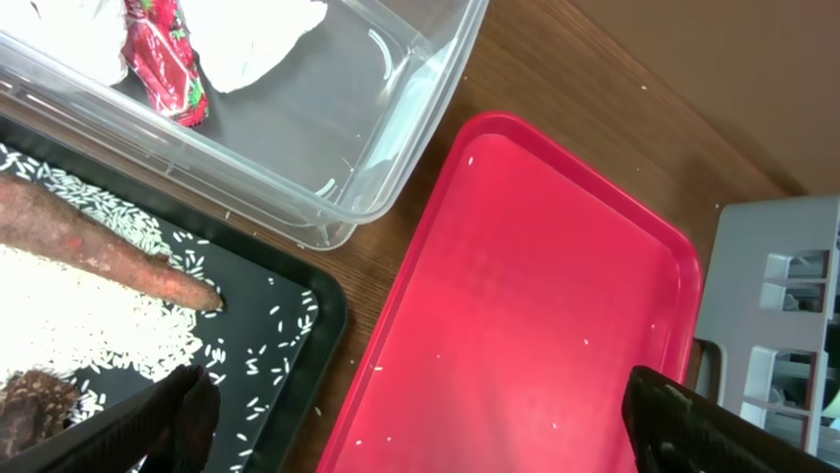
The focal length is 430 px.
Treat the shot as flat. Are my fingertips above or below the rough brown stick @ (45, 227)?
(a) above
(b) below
(b)
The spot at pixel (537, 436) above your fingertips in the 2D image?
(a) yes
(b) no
(b)
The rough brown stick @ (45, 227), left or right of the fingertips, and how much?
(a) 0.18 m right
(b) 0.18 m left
(b)
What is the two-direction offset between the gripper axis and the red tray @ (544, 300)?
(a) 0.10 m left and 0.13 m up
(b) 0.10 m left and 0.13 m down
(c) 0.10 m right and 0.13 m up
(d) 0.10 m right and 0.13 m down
(d)
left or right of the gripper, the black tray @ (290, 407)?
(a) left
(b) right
(a)
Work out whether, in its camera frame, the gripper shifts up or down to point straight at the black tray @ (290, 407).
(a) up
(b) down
(b)
